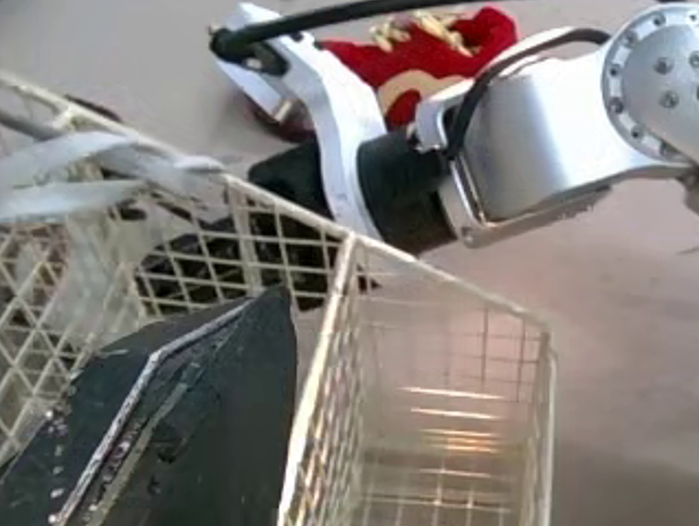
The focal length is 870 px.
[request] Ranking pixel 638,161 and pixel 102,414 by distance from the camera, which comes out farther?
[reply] pixel 638,161
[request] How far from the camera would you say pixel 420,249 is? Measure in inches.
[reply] 13.2 inches
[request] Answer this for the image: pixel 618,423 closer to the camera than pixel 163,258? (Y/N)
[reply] N
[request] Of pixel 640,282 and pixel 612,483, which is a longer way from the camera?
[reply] pixel 640,282
